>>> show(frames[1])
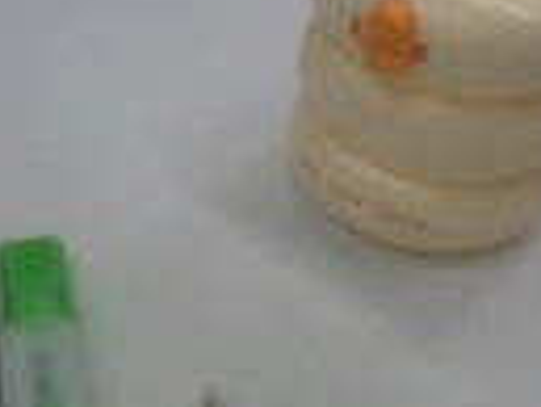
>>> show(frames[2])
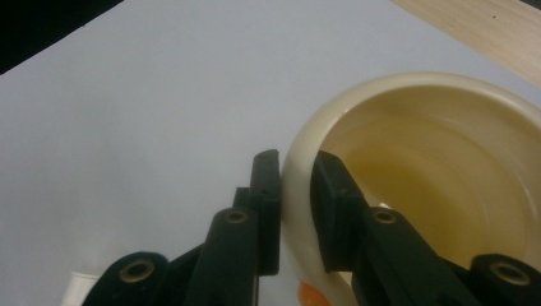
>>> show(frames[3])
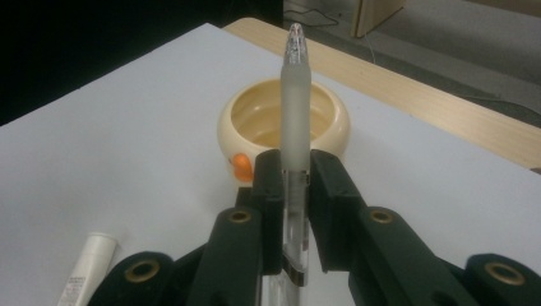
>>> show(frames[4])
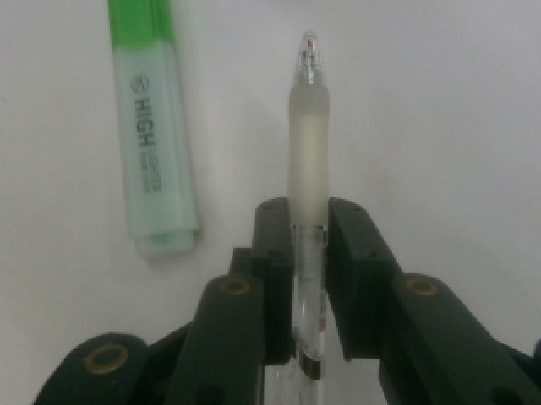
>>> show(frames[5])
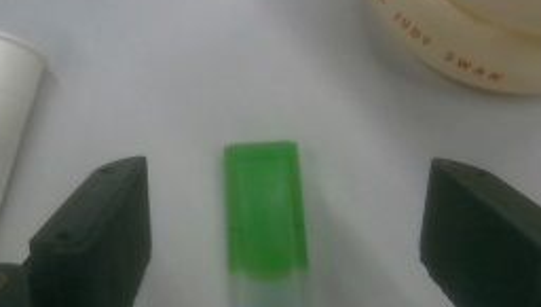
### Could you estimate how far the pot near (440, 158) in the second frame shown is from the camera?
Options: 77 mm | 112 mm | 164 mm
112 mm

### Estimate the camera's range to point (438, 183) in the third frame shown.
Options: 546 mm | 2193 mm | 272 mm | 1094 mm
272 mm

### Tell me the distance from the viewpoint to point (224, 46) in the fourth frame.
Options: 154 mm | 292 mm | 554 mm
154 mm

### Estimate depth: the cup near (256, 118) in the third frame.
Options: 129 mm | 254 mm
254 mm

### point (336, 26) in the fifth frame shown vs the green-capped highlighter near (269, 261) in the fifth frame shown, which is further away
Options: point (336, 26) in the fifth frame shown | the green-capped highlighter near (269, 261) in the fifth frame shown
point (336, 26) in the fifth frame shown

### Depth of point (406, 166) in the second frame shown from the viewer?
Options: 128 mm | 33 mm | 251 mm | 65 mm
128 mm

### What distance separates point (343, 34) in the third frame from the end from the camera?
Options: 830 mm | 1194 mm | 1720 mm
1720 mm

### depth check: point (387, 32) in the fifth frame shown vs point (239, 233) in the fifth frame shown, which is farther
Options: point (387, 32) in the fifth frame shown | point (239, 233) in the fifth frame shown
point (387, 32) in the fifth frame shown

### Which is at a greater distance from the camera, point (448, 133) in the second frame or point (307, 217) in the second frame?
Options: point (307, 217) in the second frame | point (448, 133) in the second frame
point (448, 133) in the second frame

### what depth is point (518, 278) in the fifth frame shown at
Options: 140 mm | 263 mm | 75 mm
75 mm

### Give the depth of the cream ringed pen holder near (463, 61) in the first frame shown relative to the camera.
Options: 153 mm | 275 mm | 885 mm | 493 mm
275 mm

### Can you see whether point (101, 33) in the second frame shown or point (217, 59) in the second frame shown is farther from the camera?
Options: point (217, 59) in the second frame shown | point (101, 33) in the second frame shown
point (101, 33) in the second frame shown

